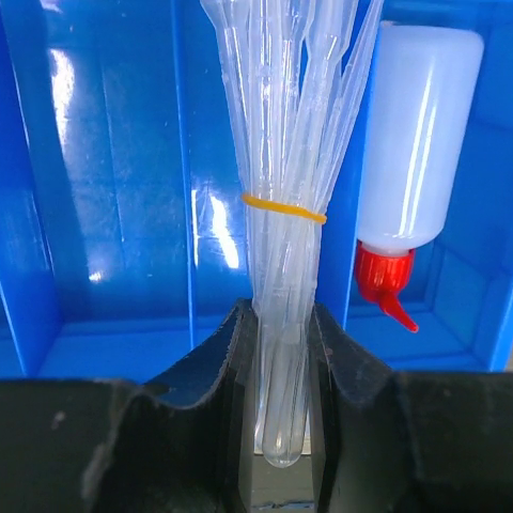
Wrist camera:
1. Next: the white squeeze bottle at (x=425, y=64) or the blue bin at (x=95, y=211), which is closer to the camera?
white squeeze bottle
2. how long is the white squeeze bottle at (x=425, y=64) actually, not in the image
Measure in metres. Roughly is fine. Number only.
0.14
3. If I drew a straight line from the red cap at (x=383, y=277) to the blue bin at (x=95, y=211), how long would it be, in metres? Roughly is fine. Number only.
0.17
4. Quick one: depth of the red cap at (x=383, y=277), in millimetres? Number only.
239
